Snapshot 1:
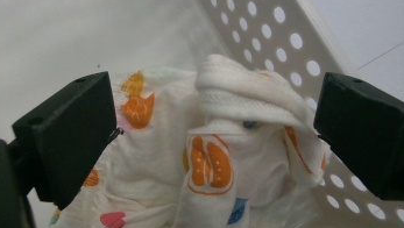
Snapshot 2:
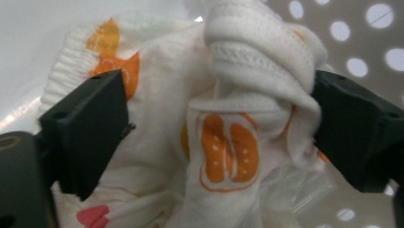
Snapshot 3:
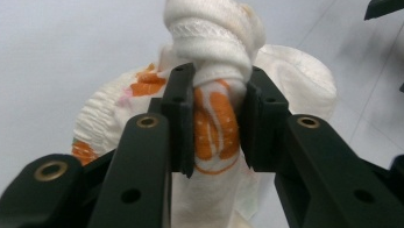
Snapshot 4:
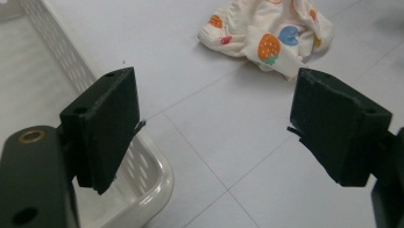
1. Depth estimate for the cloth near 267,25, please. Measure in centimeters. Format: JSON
{"value_cm": 26.2}
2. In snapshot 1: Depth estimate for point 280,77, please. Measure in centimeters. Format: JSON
{"value_cm": 10.6}
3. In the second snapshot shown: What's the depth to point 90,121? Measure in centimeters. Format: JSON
{"value_cm": 7.0}
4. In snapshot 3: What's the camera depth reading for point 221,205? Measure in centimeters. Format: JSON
{"value_cm": 10.1}
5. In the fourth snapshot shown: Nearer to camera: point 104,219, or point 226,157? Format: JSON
{"value": "point 104,219"}
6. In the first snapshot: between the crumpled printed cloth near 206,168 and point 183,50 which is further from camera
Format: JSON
{"value": "point 183,50"}
